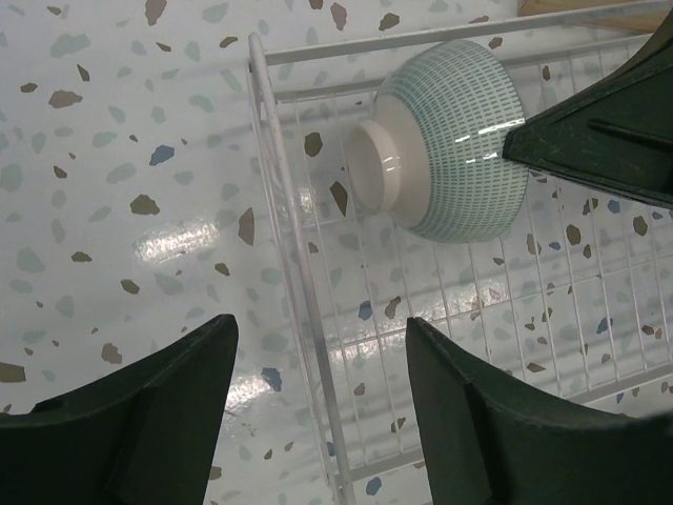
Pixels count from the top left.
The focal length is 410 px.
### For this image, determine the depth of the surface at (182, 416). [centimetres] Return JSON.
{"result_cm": 9.7}

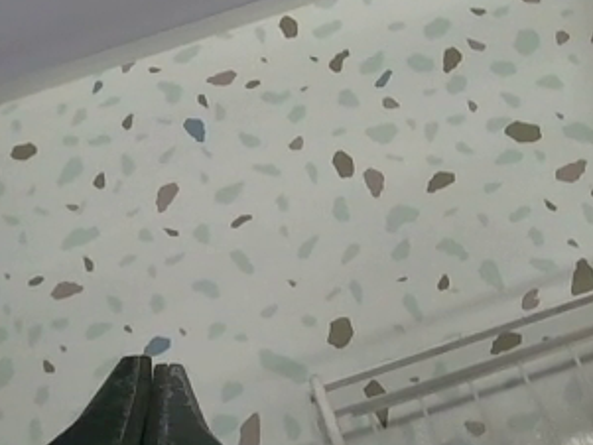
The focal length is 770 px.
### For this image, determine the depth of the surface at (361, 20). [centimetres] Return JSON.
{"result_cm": 55.2}

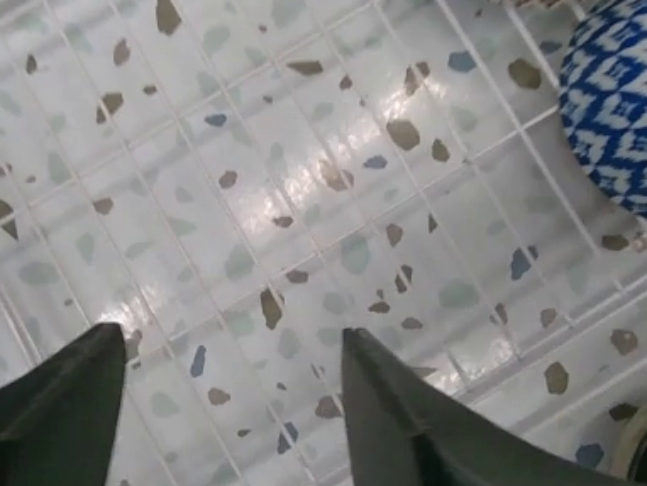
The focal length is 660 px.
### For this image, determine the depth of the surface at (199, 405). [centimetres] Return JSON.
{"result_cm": 32.9}

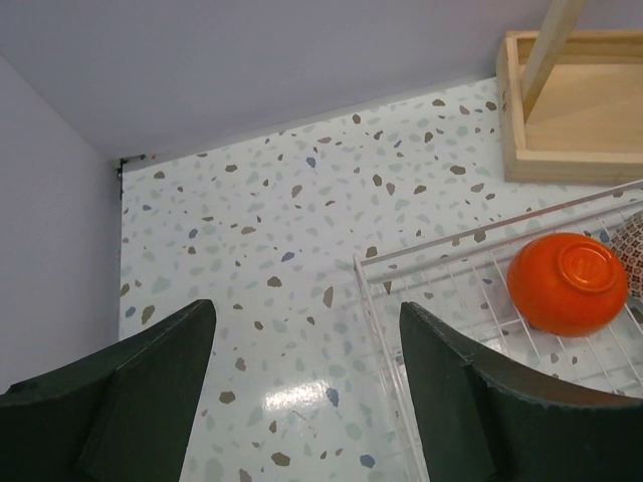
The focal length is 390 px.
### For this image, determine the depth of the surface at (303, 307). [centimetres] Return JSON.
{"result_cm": 48.8}

